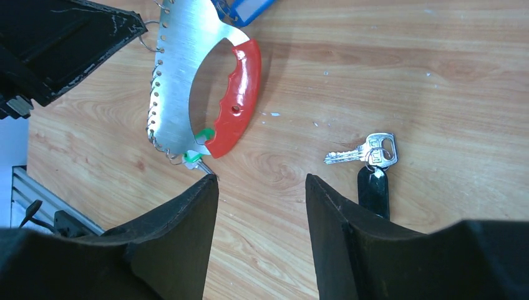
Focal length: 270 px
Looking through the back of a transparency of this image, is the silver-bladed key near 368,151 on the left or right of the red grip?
left
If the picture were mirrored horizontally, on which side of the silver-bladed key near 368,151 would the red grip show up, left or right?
right
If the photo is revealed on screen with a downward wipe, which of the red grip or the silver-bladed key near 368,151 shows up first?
the red grip
